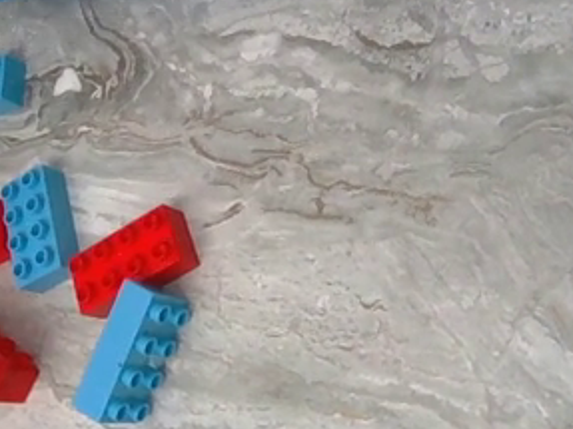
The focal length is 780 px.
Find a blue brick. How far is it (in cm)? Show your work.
Location: (138, 342)
Endpoints: (105, 421), (158, 294)
Size in the image = sqrt((158 - 105)^2 + (421 - 294)^2) = 138 px
True size: about 6.2 cm
Distance from the camera = focal length * true size / size in the image = 780 * 6.2 / 138 = 35.0 cm
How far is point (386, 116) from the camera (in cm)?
37.0
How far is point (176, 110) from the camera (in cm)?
43.1
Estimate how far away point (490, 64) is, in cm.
35.4
